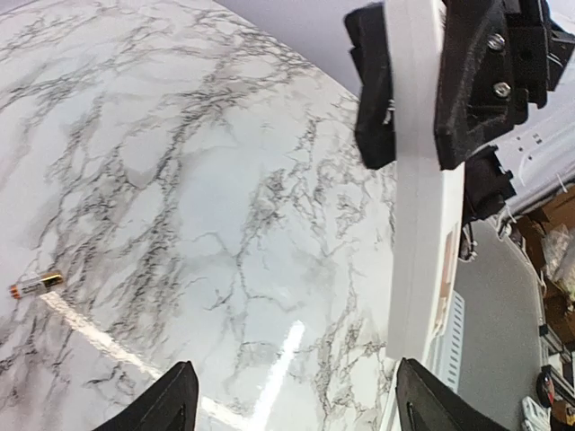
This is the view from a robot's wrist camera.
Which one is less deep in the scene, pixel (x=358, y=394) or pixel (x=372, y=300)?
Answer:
Pixel (x=358, y=394).
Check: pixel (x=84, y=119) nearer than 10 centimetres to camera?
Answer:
No.
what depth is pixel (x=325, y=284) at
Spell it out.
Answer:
Thirty centimetres.
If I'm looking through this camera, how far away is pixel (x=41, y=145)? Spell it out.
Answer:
Twenty-one centimetres.
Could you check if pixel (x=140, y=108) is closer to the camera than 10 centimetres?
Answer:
No.
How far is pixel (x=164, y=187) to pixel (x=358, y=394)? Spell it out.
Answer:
Twenty-seven centimetres.
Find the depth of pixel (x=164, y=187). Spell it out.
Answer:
Twenty-six centimetres.
